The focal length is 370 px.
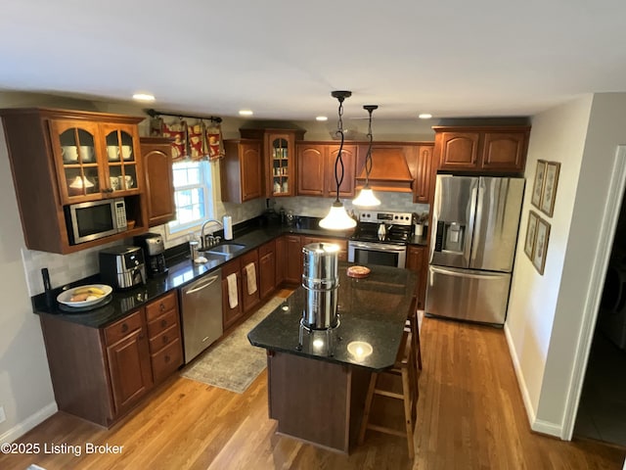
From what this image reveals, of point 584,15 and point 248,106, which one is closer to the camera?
point 584,15

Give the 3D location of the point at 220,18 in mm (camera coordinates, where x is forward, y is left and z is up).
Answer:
(908, 229, 536)

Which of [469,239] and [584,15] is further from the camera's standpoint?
[469,239]

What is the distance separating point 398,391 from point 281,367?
118 centimetres

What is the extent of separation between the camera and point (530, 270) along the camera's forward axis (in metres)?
3.33

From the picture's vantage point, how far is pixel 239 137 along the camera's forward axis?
494 cm

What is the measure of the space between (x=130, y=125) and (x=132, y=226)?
2.62 ft

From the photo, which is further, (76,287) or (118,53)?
(76,287)

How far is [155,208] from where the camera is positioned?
324cm

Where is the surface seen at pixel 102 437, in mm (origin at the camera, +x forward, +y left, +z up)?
(2648, 1521, -1457)

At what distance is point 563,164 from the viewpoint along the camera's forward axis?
2.63m

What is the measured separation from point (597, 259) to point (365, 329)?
1.56 metres

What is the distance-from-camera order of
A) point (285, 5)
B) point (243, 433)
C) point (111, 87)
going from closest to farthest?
point (285, 5)
point (111, 87)
point (243, 433)

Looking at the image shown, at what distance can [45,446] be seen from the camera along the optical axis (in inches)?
101

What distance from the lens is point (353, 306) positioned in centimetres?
289

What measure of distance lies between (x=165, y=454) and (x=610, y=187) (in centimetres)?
337

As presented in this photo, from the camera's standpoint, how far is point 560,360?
2602 mm

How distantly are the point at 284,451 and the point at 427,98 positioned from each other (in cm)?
260

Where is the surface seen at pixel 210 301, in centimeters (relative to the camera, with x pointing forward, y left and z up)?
(363, 101, -65)

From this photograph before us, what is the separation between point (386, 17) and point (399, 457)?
8.62 ft

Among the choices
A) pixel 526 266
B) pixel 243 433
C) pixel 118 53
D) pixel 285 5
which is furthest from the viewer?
pixel 526 266

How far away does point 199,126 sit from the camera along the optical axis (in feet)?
13.1

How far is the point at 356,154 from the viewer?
15.9ft
